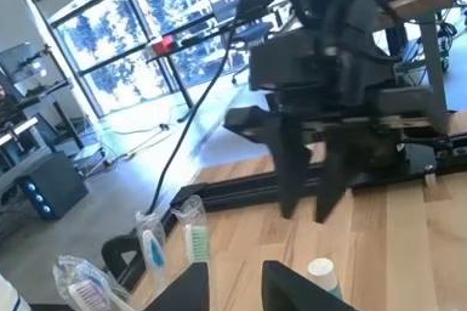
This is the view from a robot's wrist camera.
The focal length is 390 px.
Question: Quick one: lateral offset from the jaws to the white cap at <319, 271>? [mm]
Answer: right 89 millimeters

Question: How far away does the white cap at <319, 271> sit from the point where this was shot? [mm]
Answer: 336 millimeters

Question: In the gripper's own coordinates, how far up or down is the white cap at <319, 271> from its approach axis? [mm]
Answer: down 116 millimeters

